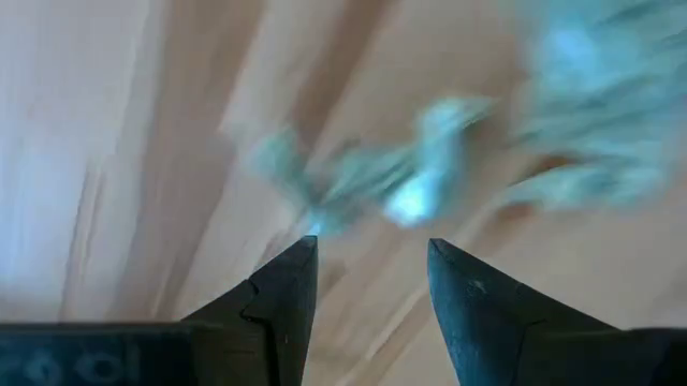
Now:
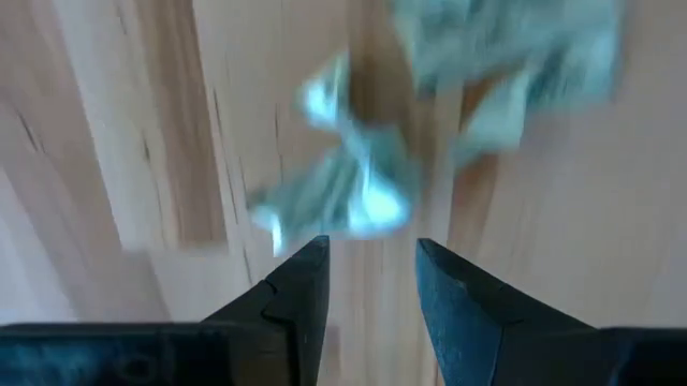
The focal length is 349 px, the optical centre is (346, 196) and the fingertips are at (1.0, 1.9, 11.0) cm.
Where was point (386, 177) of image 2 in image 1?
[439, 189]
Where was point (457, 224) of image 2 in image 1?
[475, 243]
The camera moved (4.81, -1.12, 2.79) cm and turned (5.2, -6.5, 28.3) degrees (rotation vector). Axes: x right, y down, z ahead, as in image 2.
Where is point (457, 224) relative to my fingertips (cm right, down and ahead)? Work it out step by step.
Match in image 1: (475, 243)
Lens distortion: small
Without the rotation = (475, 243) rotated by (-5.2, 6.5, -28.3) degrees = (537, 196)
Parallax in x = 537 - 457 = 80 px
Pixels from centre = 537 - 346 = 191 px
Depth = (focal length * move right - pixels from centre * move ahead) / parallax = (349 * 4.81 - 191 * 2.79) / 80 = (1678.69 - 532.89) / 80 = 1145.8 / 80 = 14.3 cm
Right of the camera = (x - centre x) * depth / focal length = (457 - 346) * 14.3 / 349 = 4.5 cm
Down from the camera = (y - centre y) * depth / focal length = (224 - 196) * 14.3 / 349 = 1.1 cm
Offset = (right, down, depth) - fingertips = (4.5, 1.1, 14.3) - (1.0, 1.9, 11.0) = (3.5, -0.8, 3.3) cm
If I closed now, would that point be between the fingertips? no
